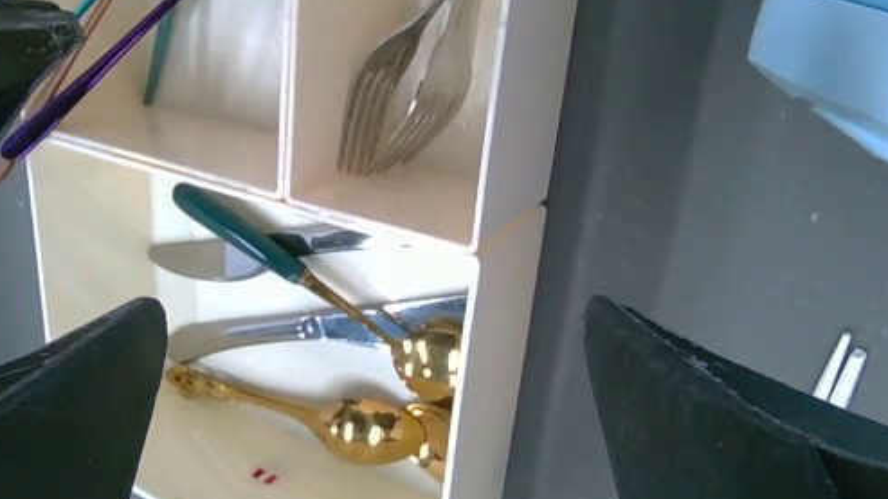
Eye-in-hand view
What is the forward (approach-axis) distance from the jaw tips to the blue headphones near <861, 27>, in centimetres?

roughly 4.0 cm

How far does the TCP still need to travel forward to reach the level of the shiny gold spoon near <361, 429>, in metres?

roughly 0.057 m

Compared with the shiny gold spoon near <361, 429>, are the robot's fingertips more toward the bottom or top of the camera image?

top

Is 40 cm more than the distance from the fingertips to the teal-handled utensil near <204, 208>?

yep

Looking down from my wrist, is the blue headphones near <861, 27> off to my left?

nope

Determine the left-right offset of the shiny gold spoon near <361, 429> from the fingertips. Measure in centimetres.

left 1.0 cm

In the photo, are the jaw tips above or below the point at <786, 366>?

above

